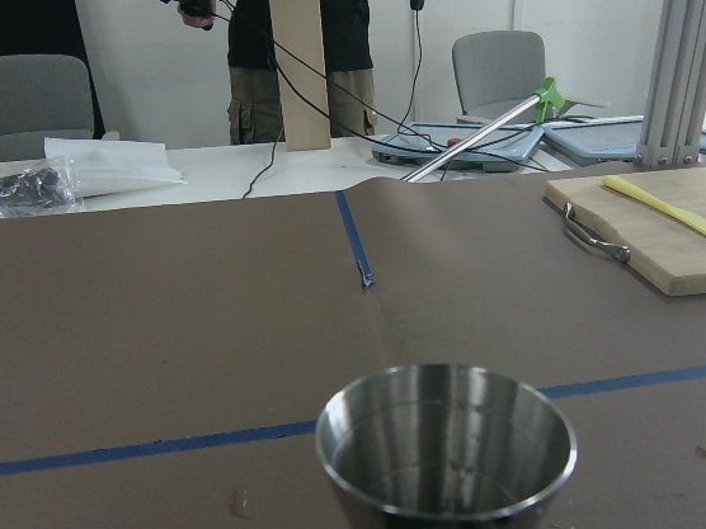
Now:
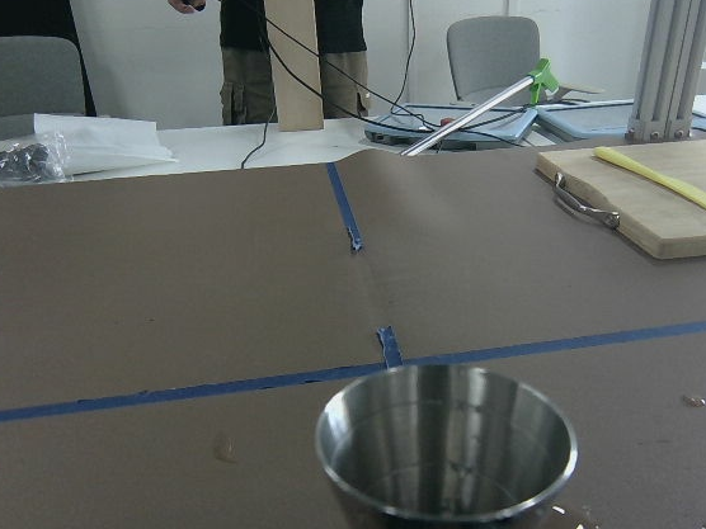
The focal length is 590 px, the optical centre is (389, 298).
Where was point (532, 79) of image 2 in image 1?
[539, 97]
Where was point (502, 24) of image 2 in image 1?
[507, 39]
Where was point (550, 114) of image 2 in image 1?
[556, 133]
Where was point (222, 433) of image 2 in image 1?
[237, 486]
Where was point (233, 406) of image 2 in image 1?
[247, 456]
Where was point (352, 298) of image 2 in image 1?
[364, 339]
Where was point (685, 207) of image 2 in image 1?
[695, 241]
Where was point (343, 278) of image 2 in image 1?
[354, 316]
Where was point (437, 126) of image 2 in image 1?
[444, 146]
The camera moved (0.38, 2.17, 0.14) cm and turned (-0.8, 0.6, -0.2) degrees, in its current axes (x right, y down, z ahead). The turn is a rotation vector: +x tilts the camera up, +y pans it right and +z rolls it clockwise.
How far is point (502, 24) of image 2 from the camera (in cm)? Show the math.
Same point in image 1: (507, 39)
Lens distortion: small
Without the rotation = (507, 39) rotated by (0.8, -0.6, 0.2) degrees = (502, 30)
Shift in y = 30 - 24 = 6 px, too small to triangulate
Depth by eye: about 214.2 cm
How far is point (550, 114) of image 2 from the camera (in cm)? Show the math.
Same point in image 1: (556, 133)
Lens distortion: small
Without the rotation = (556, 133) rotated by (0.8, -0.6, 0.2) degrees = (551, 125)
Shift in y = 125 - 114 = 11 px
Pixels from centre = 125 - 298 = -173 px
Depth = (focal length * move down - pixels from centre * move ahead) / shift = (590 * 2.17 - (-173) * 0.14) / 11 = (1280.3 - (-24.22)) / 11 = 1304.52 / 11 = 118.6 cm
